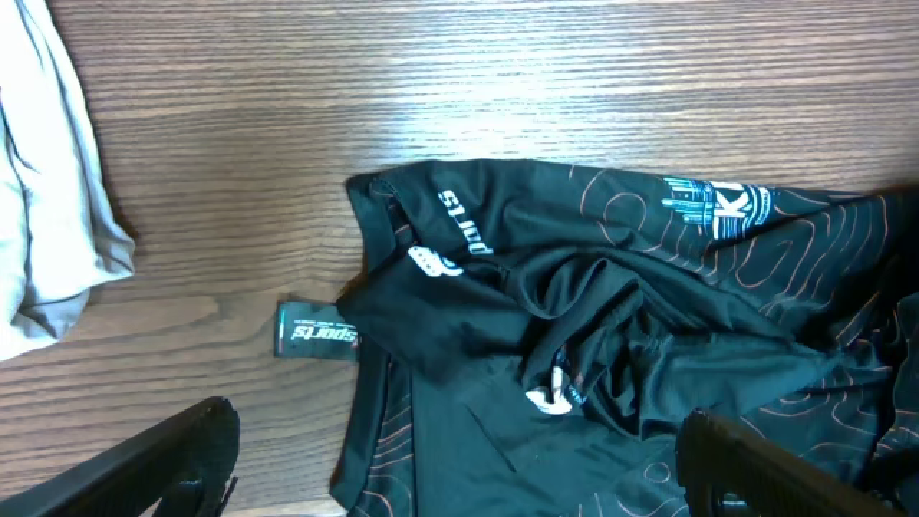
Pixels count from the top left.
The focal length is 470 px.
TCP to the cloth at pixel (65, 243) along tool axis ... 4.0 in
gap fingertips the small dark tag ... 6.6 in
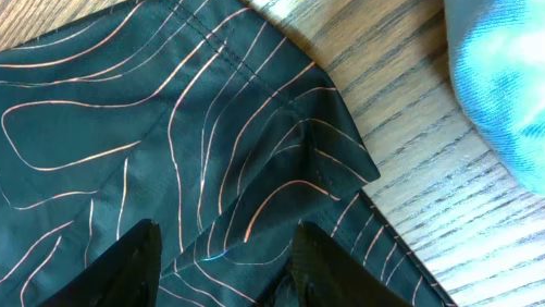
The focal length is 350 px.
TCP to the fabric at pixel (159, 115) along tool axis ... 2.4 in
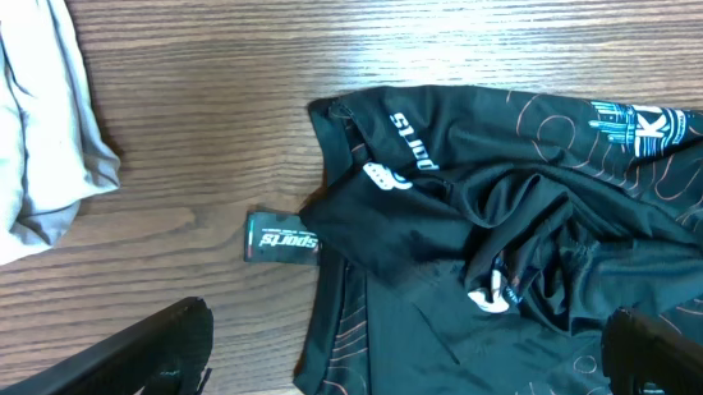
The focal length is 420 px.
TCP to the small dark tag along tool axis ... 5.2 in
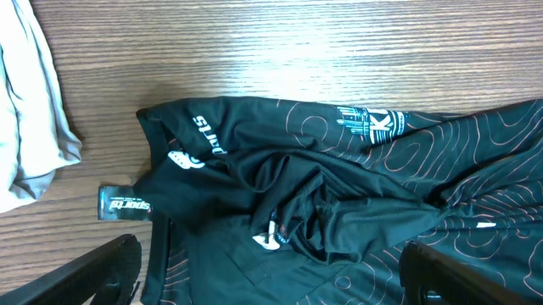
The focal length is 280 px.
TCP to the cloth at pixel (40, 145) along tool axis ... 4.0 in
